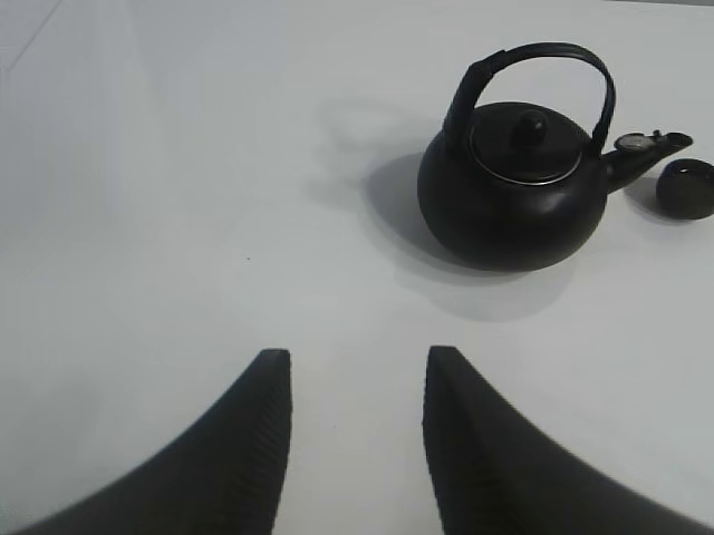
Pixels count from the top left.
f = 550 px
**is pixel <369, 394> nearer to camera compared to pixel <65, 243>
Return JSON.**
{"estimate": true}

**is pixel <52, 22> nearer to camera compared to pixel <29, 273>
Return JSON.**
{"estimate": false}

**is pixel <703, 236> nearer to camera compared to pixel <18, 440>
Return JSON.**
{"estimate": false}

